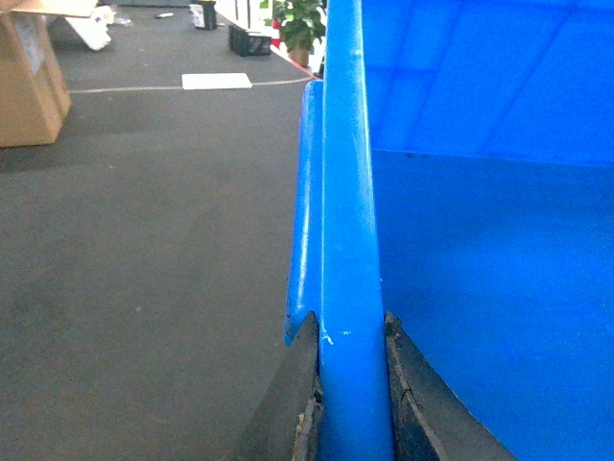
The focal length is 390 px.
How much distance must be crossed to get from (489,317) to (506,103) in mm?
153

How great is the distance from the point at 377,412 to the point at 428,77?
0.24 metres

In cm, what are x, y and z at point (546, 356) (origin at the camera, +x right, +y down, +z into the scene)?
(14.7, 7.5, 24.8)

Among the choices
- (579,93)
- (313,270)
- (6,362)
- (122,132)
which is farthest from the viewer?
(122,132)

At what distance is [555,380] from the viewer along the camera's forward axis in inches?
9.47

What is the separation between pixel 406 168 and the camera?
12.15 inches

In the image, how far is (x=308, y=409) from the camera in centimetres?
7.1

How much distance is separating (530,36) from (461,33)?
0.142ft

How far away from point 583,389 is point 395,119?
0.705 feet

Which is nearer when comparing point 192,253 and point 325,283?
point 325,283

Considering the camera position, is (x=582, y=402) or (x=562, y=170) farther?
(x=562, y=170)

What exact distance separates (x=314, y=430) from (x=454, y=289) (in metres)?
0.22

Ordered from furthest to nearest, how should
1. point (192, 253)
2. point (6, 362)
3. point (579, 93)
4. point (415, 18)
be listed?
point (192, 253), point (6, 362), point (579, 93), point (415, 18)

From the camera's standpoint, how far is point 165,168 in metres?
0.80

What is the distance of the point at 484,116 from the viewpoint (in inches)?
11.36

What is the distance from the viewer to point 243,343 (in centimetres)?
45.8

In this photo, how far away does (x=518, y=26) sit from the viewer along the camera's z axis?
0.768 ft

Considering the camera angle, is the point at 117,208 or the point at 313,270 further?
the point at 117,208

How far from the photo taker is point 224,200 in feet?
2.36

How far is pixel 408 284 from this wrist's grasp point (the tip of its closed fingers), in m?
0.17

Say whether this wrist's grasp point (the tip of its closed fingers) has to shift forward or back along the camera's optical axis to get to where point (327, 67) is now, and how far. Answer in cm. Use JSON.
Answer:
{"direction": "forward", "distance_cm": 4.3}

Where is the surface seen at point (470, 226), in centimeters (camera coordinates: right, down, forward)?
(11.6, -1.1, 29.5)

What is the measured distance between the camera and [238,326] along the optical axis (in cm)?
47.9

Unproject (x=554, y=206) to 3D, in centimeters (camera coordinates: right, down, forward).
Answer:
(19.0, -2.7, 31.1)

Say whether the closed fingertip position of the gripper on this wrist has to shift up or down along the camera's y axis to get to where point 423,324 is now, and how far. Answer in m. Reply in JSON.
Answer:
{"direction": "down", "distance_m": 0.032}

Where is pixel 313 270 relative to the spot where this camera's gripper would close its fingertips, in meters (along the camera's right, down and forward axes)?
(-0.010, -0.015, 0.003)

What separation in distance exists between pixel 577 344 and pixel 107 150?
89.9 centimetres
